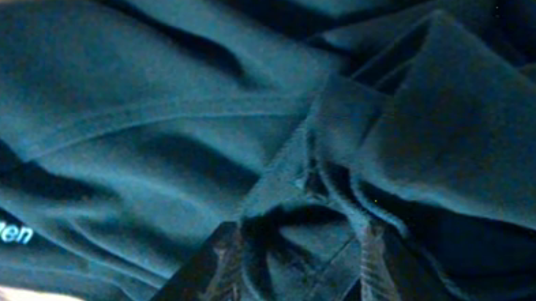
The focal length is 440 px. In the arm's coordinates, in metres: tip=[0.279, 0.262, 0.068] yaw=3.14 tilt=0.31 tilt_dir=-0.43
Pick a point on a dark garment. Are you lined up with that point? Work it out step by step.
Dark garment: pixel (296, 91)
Spot straight below the gripper: (330, 197)
Gap right in the picture: about -0.019 m
Gap up in the picture: about 0.018 m
Picture right, in the arm's axes = (cos(yaw), sin(yaw)) = (cos(3.14), sin(3.14)) = (-1.000, 0.002)
Picture up, in the arm's axes = (-sin(yaw), cos(yaw)) = (-0.002, -1.000)
Move = gap right * picture right + gap up * picture up = -0.019 * (-1.000, 0.002) + 0.018 * (-0.002, -1.000) = (0.019, -0.018) m
Goal = tip + move = (0.279, 0.262) + (0.019, -0.018) = (0.298, 0.244) m
Distance to move = sqrt(0.019^2 + (-0.018)^2) = 0.026 m
Lined up (within 0.02 m)? 0.026 >= 0.02, so no
